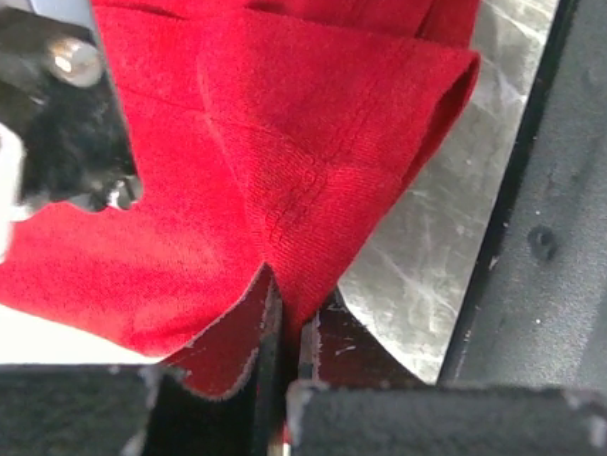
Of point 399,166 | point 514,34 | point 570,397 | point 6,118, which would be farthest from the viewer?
point 514,34

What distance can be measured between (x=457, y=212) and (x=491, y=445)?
155mm

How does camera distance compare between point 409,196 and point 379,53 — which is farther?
point 409,196

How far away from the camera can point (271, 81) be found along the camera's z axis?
16.0 centimetres

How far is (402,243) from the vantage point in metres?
0.188

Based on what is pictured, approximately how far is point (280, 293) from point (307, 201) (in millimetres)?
29

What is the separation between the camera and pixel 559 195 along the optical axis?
168 millimetres

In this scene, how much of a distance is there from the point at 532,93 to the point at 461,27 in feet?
0.098

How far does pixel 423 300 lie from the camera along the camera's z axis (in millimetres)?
189

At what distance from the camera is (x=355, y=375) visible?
0.250ft

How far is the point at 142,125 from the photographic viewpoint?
20.2cm

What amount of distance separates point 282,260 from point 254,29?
0.272ft

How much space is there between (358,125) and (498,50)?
6.0cm

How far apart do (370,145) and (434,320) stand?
0.248ft

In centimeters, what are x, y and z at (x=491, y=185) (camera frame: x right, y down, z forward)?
(6.0, -1.4, 17.5)

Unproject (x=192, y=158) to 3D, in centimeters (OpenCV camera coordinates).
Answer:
(-4.0, -2.5, 19.9)

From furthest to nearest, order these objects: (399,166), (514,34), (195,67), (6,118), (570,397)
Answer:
(195,67) → (514,34) → (399,166) → (6,118) → (570,397)

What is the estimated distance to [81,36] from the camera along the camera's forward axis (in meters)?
0.072

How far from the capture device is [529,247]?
173mm

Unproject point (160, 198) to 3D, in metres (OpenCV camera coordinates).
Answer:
(-0.051, -0.011, 0.202)

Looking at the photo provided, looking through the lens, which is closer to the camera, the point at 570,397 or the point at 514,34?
the point at 570,397

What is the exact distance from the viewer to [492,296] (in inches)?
7.07

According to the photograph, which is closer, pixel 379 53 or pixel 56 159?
pixel 56 159
